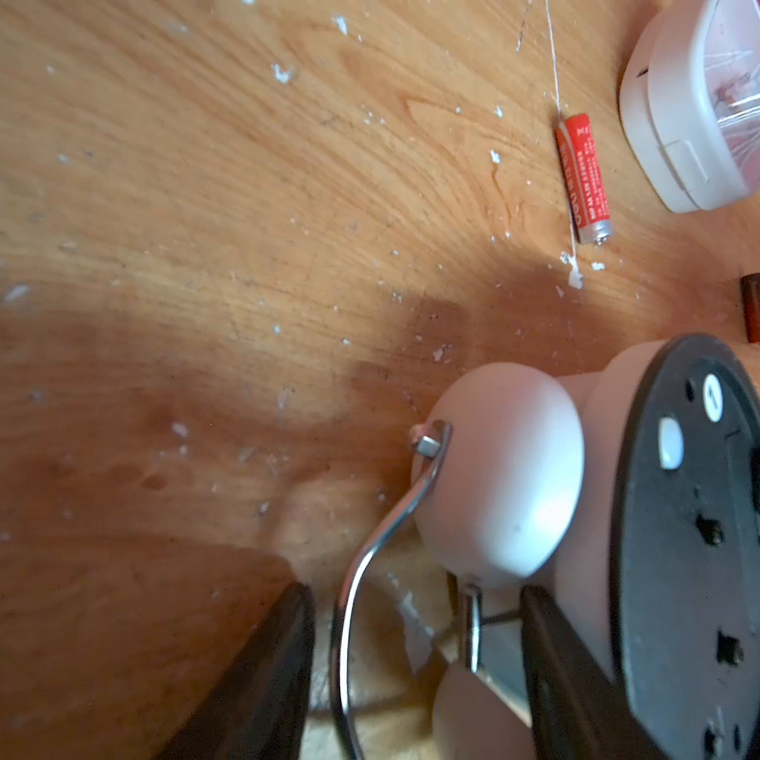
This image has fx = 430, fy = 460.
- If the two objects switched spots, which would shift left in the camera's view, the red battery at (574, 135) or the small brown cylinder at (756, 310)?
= the small brown cylinder
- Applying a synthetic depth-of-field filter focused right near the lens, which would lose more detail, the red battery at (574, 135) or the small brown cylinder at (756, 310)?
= the small brown cylinder
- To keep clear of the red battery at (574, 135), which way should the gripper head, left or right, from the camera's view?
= left
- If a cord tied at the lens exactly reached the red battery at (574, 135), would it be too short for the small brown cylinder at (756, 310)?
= yes
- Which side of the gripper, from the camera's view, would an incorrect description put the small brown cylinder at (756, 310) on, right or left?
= left
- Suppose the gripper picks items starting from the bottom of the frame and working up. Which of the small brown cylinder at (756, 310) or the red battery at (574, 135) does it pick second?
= the red battery
